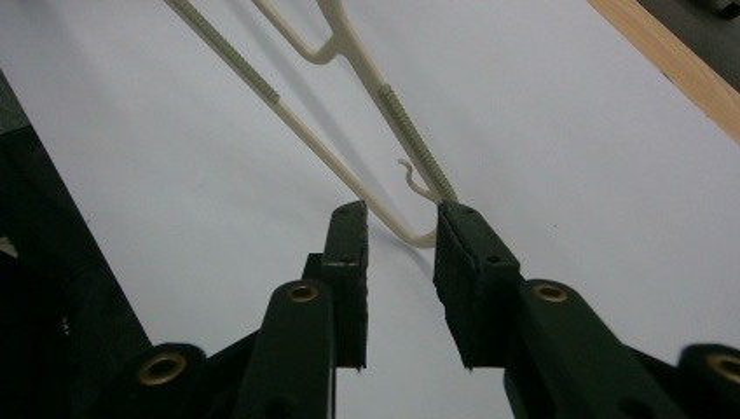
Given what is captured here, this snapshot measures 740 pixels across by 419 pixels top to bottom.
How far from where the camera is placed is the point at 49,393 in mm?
280

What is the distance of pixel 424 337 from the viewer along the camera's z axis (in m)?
0.249

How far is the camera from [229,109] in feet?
0.945

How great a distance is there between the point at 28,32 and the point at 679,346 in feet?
1.760

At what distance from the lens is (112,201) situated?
25.0 centimetres

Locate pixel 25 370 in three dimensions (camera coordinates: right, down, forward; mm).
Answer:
(-247, 116, 271)

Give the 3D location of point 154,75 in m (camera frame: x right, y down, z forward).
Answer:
(-0.165, -0.102, 0.289)

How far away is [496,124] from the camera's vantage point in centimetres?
32.1

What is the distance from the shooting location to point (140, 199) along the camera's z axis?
0.831 ft

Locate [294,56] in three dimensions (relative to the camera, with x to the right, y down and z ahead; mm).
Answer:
(-63, -127, 315)

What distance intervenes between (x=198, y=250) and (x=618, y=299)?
11.89 inches

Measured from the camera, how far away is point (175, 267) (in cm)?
24.1

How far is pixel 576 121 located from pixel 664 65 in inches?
6.74

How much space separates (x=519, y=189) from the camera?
0.990 feet

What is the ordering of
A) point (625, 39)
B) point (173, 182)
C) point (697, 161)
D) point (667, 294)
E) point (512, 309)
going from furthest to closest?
point (625, 39)
point (697, 161)
point (667, 294)
point (173, 182)
point (512, 309)

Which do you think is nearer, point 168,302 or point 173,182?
point 168,302

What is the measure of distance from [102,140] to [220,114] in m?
0.082

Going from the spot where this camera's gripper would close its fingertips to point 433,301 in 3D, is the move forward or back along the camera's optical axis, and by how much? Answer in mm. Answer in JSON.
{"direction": "forward", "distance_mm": 147}

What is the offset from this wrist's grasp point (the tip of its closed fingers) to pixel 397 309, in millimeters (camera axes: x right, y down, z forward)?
(10, 61, 141)

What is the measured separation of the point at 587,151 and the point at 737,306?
0.532 feet

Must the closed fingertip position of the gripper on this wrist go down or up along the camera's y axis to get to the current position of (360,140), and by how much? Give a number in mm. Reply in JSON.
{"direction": "up", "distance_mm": 60}

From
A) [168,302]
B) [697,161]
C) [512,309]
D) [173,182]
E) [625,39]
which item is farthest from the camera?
[625,39]

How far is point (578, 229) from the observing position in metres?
0.297

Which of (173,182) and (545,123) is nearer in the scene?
(173,182)

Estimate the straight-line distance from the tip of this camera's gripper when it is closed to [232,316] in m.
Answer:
0.167

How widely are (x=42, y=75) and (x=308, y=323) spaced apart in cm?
33.2

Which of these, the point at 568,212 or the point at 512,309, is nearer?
the point at 512,309
